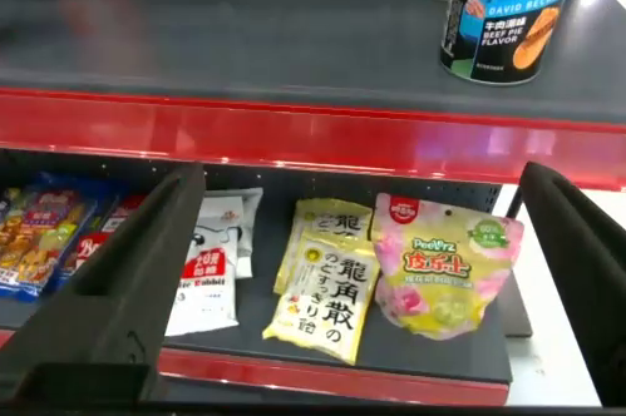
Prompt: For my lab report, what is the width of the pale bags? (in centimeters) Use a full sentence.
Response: The pale bags has a width of 12.1 cm.

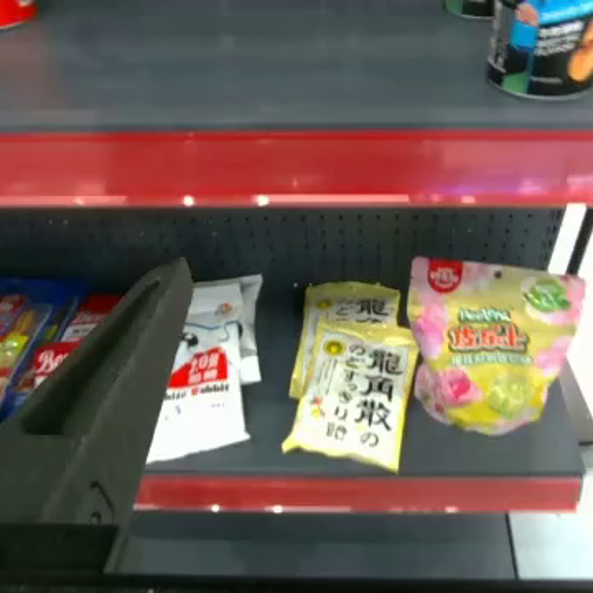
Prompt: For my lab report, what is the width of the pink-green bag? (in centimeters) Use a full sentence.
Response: The pink-green bag has a width of 15.7 cm.

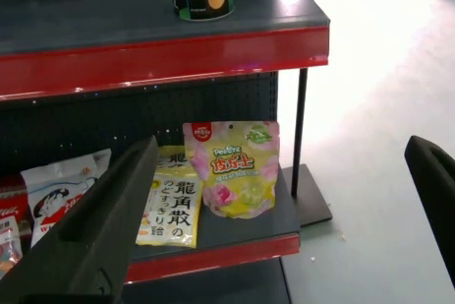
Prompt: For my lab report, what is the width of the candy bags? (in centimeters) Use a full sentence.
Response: The candy bags has a width of 15.5 cm.

